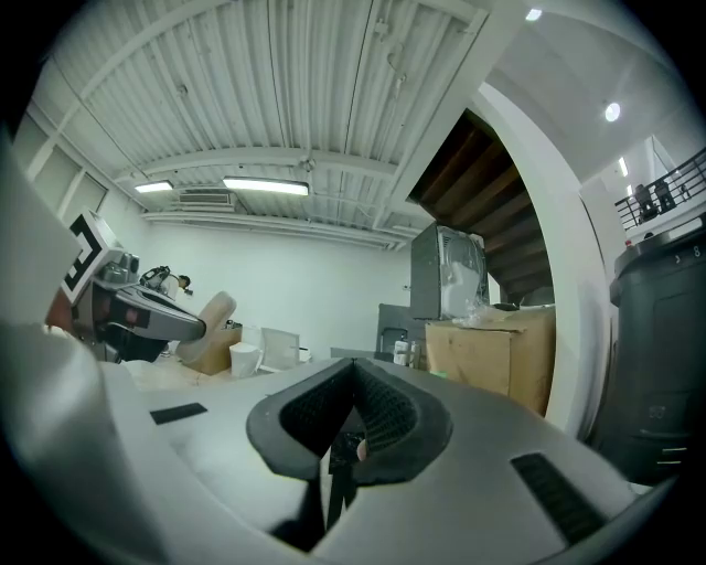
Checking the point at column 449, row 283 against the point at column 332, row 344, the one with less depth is the point at column 449, row 283.
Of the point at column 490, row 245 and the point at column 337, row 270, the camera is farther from the point at column 337, row 270.
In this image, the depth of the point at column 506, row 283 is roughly 1.9 m.
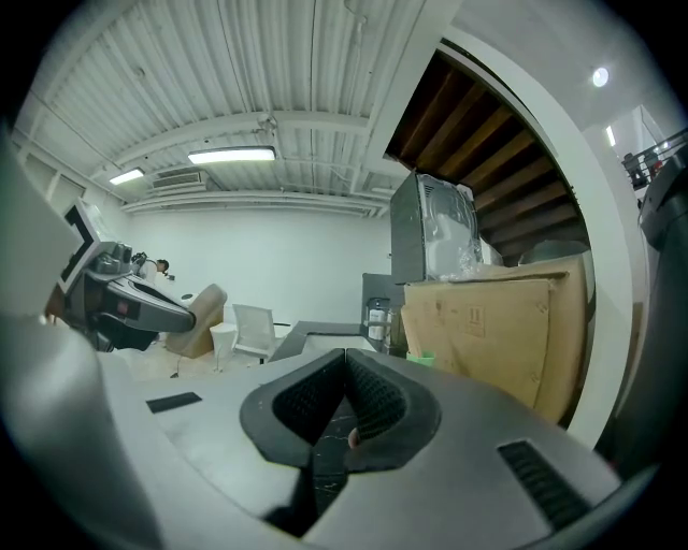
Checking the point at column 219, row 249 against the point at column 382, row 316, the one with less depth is the point at column 382, row 316.
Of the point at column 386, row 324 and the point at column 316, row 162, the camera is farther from the point at column 316, row 162.
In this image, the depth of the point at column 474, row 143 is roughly 1.0 m.
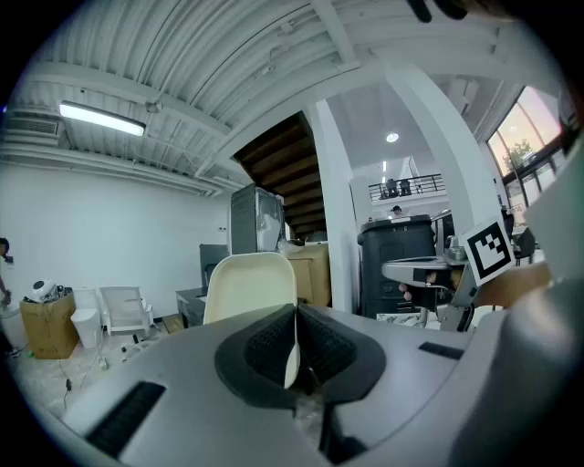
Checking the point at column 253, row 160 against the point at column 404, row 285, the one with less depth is the point at column 404, row 285.
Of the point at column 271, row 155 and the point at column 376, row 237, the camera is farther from the point at column 271, row 155.
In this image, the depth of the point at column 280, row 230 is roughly 1.8 m.
